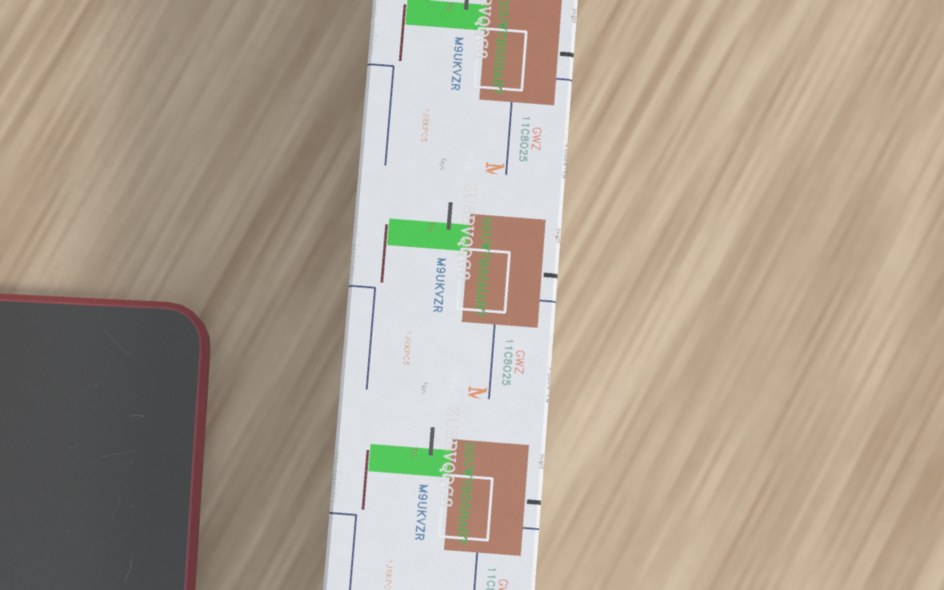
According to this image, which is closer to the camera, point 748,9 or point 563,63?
point 563,63

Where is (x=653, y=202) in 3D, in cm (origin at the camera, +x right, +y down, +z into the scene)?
(4.5, -2.3, 57.5)

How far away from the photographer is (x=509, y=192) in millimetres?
531

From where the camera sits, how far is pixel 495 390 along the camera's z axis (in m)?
0.525

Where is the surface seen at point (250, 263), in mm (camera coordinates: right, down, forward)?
(-54, -8, 572)

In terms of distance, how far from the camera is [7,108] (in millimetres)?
576

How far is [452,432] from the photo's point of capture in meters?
0.524

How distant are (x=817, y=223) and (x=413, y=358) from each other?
0.114 m

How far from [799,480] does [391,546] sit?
10.9 centimetres

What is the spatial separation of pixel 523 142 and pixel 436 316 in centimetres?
4.5

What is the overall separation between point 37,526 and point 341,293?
9.2 cm

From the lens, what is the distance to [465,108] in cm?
53.3

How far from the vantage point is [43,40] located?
22.77 inches

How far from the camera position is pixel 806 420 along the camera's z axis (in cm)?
56.8

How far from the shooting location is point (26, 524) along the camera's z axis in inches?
21.84

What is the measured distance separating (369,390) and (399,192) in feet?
0.151

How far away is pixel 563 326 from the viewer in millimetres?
570

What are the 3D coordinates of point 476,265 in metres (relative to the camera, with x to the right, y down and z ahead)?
(0.001, -0.007, 0.528)

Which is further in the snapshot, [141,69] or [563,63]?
[141,69]

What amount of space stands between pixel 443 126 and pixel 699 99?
78mm
